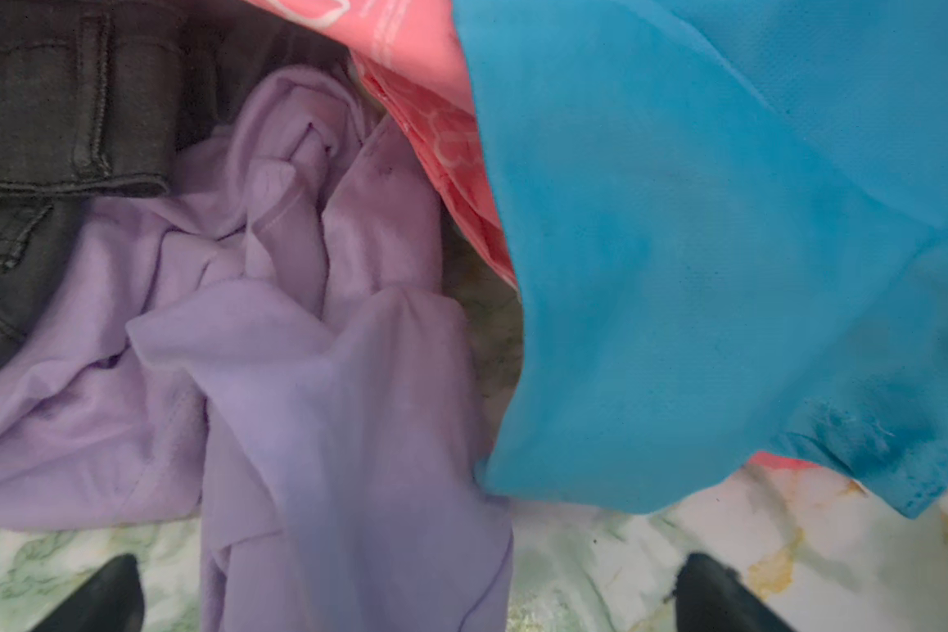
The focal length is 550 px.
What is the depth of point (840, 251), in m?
0.131
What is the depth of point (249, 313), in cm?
15.4
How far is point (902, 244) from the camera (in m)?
0.136
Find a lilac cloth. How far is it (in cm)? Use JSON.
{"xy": [219, 309], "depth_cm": 15.5}
